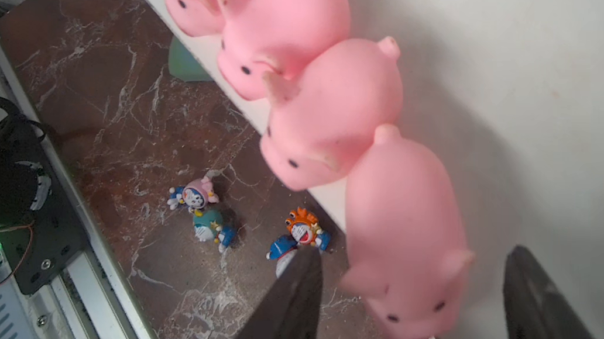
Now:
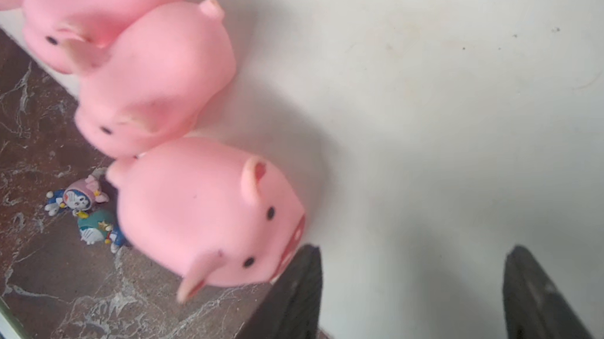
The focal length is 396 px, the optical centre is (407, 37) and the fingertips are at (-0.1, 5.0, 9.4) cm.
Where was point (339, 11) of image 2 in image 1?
[499, 50]
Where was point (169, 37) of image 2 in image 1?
[353, 75]
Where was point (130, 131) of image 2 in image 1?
[316, 167]
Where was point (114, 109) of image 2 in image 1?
[304, 144]
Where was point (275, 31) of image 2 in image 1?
[434, 68]
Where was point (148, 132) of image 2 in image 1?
[332, 170]
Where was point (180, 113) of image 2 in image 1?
[358, 151]
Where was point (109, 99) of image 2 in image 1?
[300, 134]
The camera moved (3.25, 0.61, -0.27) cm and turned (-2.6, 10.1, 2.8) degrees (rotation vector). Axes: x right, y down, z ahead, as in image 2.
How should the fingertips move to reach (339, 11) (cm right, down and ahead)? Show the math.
Match in image 1: (499, 50)
Lens distortion: small
Corrected for the turn = (499, 50) rotated by (2.6, -10.1, -2.8) degrees = (428, 29)
Shift in x = 428 - 339 = 89 px
Pixels from centre = 428 - 407 = 21 px
Depth = (focal length * move right - pixels from centre * move ahead) / shift = (396 * 3.25 - 21 * (-0.27)) / 89 = (1287 - (-5.67)) / 89 = 1292.67 / 89 = 14.5 cm
Right of the camera = (x - centre x) * depth / focal length = (339 - 407) * 14.5 / 396 = -2.5 cm
Down from the camera = (y - centre y) * depth / focal length = (11 - 37) * 14.5 / 396 = -1.0 cm
Offset = (right, down, depth) - fingertips = (-2.5, -1.0, 14.5) - (-0.1, 5.0, 9.4) = (-2.4, -6.0, 5.1) cm
Is that point where the fingertips would close? no
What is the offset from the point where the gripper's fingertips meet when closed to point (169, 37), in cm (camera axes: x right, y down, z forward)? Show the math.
Match in image 1: (353, 75)
Lens distortion: small
Corrected for the turn = (353, 75) rotated by (2.6, -10.1, -2.8) degrees = (281, 62)
Shift in x = 281 - 169 = 112 px
Pixels from centre = 281 - 407 = -126 px
Depth = (focal length * move right - pixels from centre * move ahead) / shift = (396 * 3.25 - (-126) * (-0.27)) / 112 = (1287 - 34.02) / 112 = 1252.98 / 112 = 11.2 cm
Right of the camera = (x - centre x) * depth / focal length = (169 - 407) * 11.2 / 396 = -6.7 cm
Down from the camera = (y - centre y) * depth / focal length = (37 - 37) * 11.2 / 396 = 0.0 cm
Offset = (right, down, depth) - fingertips = (-6.7, 0.0, 11.2) - (-0.1, 5.0, 9.4) = (-6.6, -5.0, 1.8) cm
Is that point where the fingertips would close? no
